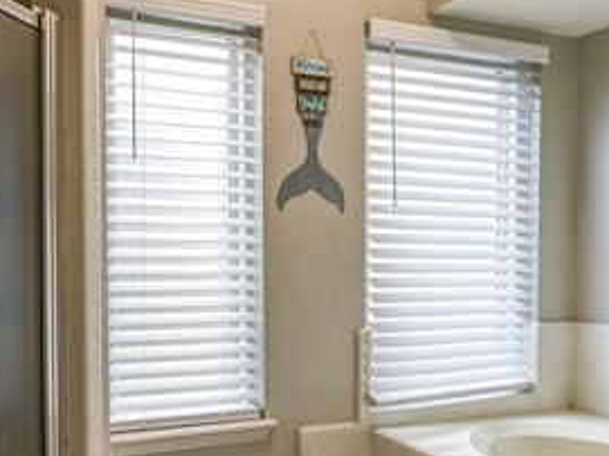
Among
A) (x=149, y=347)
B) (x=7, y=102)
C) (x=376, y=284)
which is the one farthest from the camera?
(x=376, y=284)

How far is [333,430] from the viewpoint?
2381 mm

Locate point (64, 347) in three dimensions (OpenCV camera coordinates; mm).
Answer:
(-591, 292, 1425)

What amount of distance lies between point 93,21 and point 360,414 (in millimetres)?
1724

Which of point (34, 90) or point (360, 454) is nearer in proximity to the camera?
point (34, 90)

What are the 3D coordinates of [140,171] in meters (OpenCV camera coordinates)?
(-0.57, -0.19, 2.06)

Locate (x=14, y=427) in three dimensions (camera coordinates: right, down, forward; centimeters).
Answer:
(-66, 45, 130)

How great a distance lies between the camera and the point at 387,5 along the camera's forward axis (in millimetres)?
2549

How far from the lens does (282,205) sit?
2.31 m

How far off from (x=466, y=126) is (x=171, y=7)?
51.6 inches

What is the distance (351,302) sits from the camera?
2.44 metres

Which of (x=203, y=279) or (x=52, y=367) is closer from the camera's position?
(x=52, y=367)

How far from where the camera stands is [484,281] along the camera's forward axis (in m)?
2.75

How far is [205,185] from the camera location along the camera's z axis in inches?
85.8

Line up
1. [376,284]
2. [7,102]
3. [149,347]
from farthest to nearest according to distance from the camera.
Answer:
[376,284]
[149,347]
[7,102]

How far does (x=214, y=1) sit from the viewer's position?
7.11ft

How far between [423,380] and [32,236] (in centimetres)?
176

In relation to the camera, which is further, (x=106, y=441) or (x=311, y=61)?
(x=311, y=61)

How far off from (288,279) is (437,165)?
0.81 meters

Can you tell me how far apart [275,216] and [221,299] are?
37 cm

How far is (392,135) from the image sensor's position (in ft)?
8.34

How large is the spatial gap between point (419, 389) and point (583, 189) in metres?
1.17

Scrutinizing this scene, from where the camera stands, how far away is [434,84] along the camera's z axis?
267 cm
